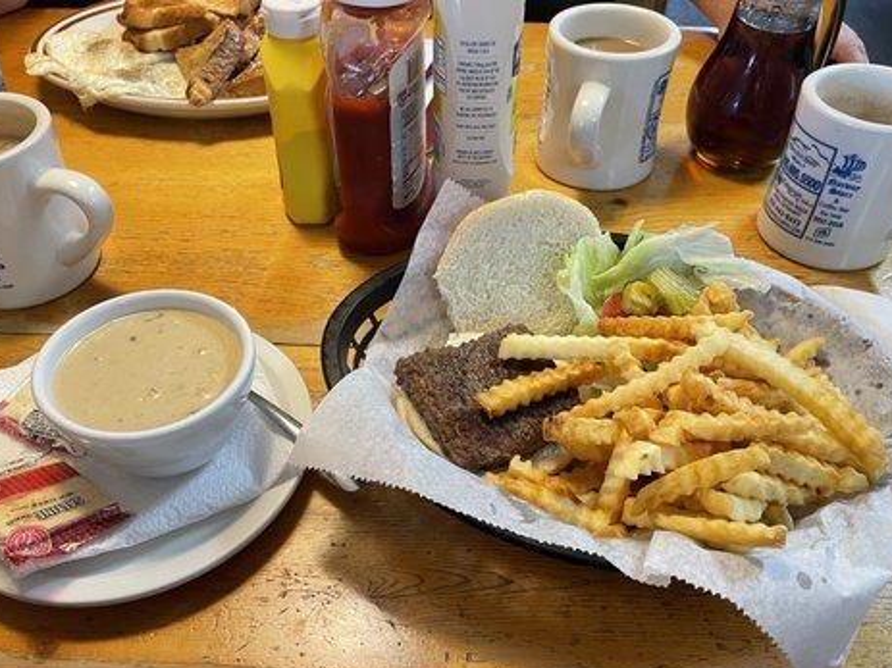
I'm trying to tell which is farther from the camera, the white saucer plate @ [153, 553] or the sesame-free white bun @ [513, 262].
the sesame-free white bun
How far back from the beef patty @ [463, 412] is the spot at [274, 51] along the optical axis, in cm?
11.9 centimeters
what is distance of the bowl of cream soup @ [147, 380] to the camera
Use cm.
58.7 centimeters
Can you estimate how far the bowl of cream soup @ [147, 380] is from the beef patty @ [463, 412], in cm?
14.3 centimeters
Find the distance between the sesame-free white bun @ [513, 262] and the pile of french fries @ [684, 428]. Use cm.
18.0 centimeters
How far back from the lens is the pile of french fries @ [684, 428], in cm?
56.2 centimeters
